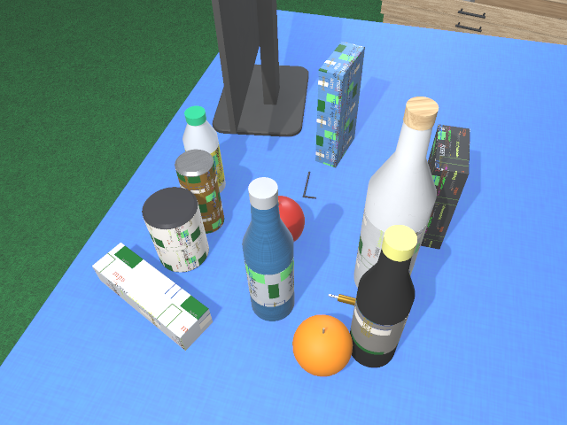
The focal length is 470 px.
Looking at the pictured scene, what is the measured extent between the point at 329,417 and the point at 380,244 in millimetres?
211

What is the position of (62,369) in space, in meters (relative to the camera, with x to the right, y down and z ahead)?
(-0.280, 0.199, 0.602)

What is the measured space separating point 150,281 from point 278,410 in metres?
0.24

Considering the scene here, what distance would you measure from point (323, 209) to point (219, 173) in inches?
6.98

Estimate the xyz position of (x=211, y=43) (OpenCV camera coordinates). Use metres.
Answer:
(-0.404, -0.945, 2.657)

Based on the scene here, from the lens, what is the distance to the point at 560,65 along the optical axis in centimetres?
99.9

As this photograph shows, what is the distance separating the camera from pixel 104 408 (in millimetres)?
570

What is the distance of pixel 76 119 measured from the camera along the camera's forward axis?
7.390 ft

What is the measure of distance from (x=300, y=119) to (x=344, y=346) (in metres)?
0.47

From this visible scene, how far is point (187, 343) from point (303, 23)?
0.84m

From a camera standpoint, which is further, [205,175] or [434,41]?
[434,41]

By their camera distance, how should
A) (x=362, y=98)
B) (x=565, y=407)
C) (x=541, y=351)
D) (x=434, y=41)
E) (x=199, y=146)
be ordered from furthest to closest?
(x=434, y=41) → (x=362, y=98) → (x=199, y=146) → (x=541, y=351) → (x=565, y=407)

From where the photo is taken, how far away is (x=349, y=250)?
710 millimetres

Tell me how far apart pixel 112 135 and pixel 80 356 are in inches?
68.06

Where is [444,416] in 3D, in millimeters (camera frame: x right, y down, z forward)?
(188, 238, 554)

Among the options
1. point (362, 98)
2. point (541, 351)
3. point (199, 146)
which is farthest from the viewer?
point (362, 98)

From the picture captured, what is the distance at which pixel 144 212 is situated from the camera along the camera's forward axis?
0.62 metres

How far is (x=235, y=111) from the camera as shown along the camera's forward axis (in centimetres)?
66.9

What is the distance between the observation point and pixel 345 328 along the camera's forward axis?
1.867 feet

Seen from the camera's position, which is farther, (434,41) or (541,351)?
(434,41)

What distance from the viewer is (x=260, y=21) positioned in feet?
2.61

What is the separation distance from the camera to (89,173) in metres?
2.02
